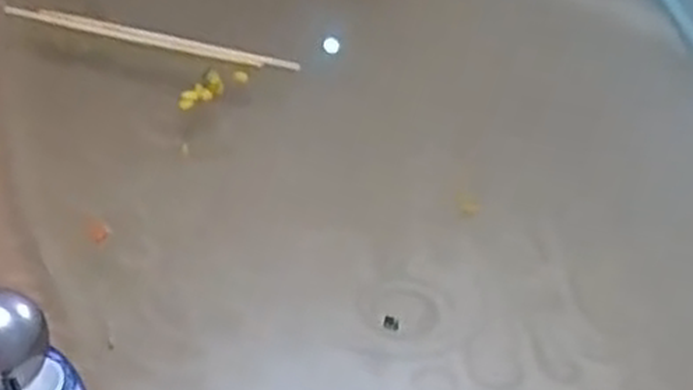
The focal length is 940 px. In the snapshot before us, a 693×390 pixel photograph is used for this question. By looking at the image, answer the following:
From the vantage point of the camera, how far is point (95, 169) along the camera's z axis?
0.722 metres

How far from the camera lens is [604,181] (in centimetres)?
84.1

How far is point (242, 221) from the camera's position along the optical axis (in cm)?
68.9

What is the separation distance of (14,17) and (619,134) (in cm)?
54.4

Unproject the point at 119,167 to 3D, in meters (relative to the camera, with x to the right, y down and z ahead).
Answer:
(-0.177, -0.022, 0.724)

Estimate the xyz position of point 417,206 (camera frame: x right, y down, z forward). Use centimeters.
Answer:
(5.2, 0.9, 72.0)

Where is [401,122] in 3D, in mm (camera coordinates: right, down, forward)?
(42, -57, 763)

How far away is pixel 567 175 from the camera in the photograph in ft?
2.763

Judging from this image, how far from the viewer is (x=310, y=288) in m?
0.672

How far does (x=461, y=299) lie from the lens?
27.31 inches

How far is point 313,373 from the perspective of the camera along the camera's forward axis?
64.0 cm

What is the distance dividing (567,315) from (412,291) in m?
0.122

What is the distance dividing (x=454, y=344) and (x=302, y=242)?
0.429 feet

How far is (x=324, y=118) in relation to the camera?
74.7cm

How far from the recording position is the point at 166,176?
0.712 meters

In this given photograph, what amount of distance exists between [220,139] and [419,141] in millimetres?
157

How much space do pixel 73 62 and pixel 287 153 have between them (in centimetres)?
20.9
